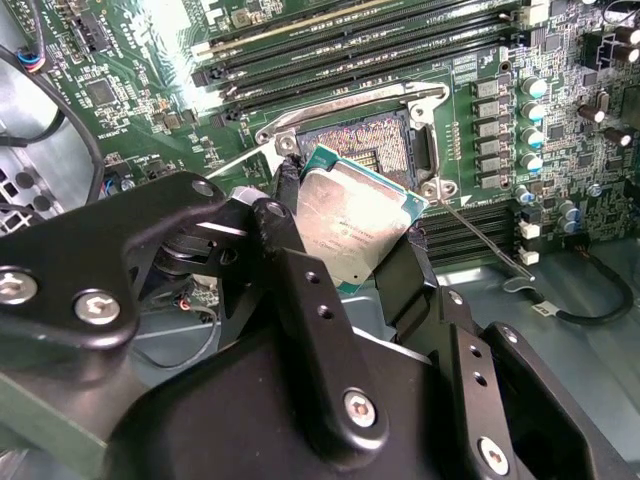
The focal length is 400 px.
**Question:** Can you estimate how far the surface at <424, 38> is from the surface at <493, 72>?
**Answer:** 3.9 cm

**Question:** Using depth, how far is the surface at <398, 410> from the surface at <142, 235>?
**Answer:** 6.2 cm

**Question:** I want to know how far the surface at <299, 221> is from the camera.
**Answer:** 14.3 cm

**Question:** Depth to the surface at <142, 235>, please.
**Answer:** 8.1 cm

